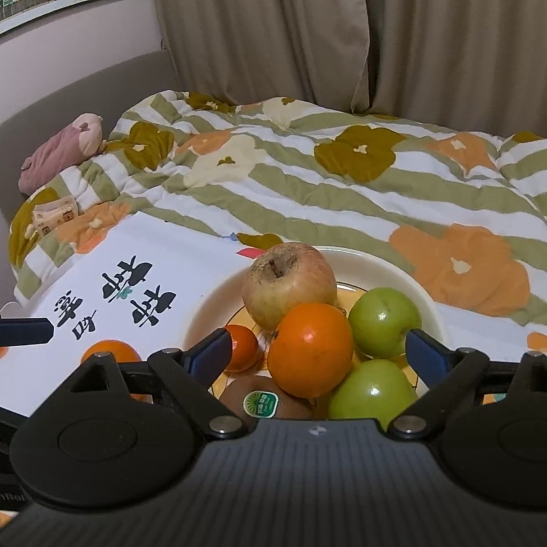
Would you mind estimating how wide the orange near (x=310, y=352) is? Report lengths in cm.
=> Approx. 4.7 centimetres.
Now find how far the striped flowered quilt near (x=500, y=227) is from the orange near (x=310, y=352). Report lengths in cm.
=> Approx. 58.0 centimetres.
